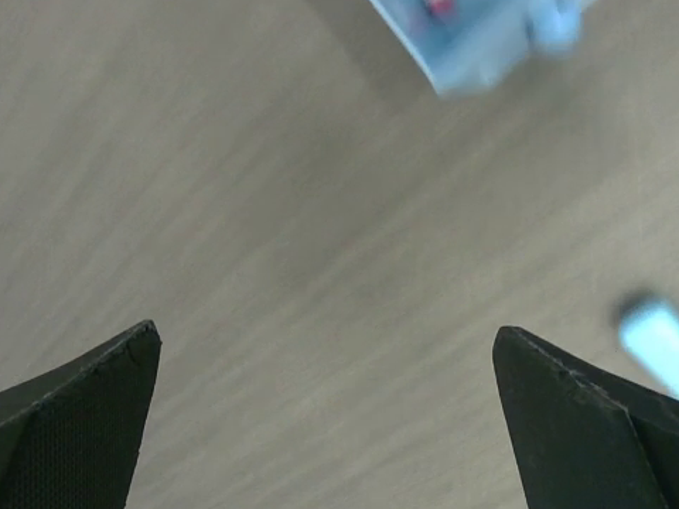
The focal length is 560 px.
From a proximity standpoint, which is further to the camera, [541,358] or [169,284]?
[169,284]

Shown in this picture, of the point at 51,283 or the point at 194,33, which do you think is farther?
the point at 51,283

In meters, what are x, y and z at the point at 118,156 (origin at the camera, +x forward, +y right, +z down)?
(0.322, -0.128, -0.057)

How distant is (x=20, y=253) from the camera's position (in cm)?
37.2

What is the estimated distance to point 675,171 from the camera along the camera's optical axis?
22.1 centimetres

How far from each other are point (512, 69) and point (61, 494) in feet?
0.72

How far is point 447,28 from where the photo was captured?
237mm

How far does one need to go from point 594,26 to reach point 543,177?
62mm

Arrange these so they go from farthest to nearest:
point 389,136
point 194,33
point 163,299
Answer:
point 163,299, point 194,33, point 389,136

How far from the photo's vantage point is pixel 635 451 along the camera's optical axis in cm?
8.1

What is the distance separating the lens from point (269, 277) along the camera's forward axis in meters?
0.30

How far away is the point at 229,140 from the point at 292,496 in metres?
0.22

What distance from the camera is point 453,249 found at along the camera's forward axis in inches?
10.35

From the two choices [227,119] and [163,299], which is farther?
[163,299]

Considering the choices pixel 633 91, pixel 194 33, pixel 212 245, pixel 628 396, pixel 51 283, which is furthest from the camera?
pixel 51 283

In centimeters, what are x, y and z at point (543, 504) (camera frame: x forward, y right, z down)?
(11.5, 4.3, 5.3)

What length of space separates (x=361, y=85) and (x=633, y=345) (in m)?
0.17

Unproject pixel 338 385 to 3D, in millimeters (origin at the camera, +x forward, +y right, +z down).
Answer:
(306, 0, 72)

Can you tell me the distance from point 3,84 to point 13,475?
33.3 cm

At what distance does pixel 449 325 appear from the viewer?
0.27 metres

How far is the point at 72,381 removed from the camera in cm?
10.1

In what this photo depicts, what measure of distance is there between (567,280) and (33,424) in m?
0.22

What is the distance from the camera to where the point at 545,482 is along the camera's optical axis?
4.50 inches
